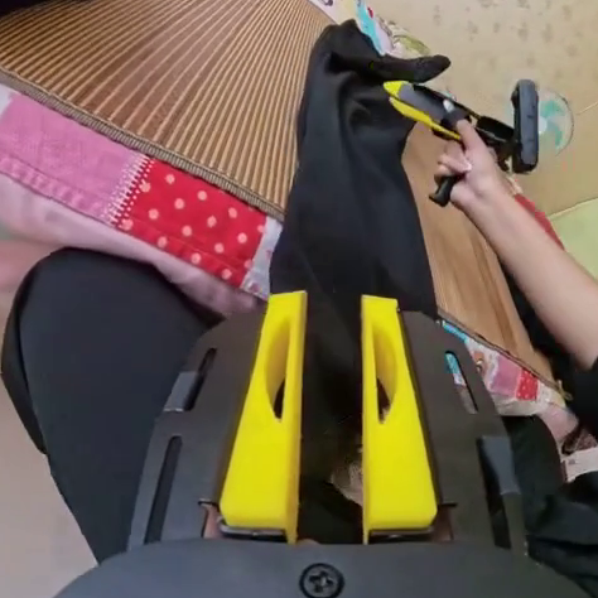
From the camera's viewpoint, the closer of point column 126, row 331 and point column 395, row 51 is point column 126, row 331.
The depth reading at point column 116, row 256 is 22.8 cm.
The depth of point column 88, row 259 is 21.8 cm.
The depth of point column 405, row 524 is 5.8 cm.
